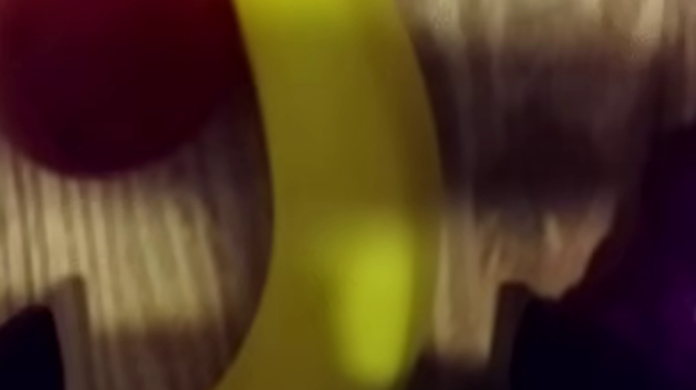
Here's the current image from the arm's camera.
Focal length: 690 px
Tell me the distance from the camera to the banana at 331,178. (Unit: cm) Leave out the unit. Answer: 12.1
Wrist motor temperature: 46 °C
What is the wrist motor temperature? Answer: The wrist motor temperature is 46 °C.
i need the depth for the small red fruit at 102,43
(Unit: cm) Leave out the unit. Answer: 10.9
Where along the depth axis is the spot at pixel 107,20, counting from the camera? (Unit: cm) Leave out the unit. Answer: 10.8
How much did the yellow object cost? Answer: Can't tell from a photo.
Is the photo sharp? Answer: No, the photo is blurry.
How far is the banana at 331,178 away from the spot at pixel 689,0? (Unit: cm) Leave out the unit. Answer: 9.5
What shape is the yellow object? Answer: It is long and curved.
